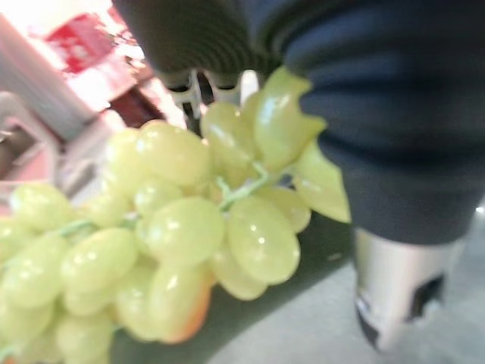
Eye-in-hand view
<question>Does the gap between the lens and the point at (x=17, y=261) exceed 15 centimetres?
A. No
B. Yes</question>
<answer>A</answer>
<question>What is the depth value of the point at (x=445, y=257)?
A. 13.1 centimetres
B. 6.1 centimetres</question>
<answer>B</answer>
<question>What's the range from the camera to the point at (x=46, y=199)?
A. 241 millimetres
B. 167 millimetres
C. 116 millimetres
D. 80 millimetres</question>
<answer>C</answer>
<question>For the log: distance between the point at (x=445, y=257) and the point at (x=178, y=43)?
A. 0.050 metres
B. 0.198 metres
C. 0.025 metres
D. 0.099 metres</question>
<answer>D</answer>
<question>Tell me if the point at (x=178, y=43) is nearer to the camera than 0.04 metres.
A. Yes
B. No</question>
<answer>B</answer>
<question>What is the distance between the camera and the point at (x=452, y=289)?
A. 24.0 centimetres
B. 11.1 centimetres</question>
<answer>B</answer>
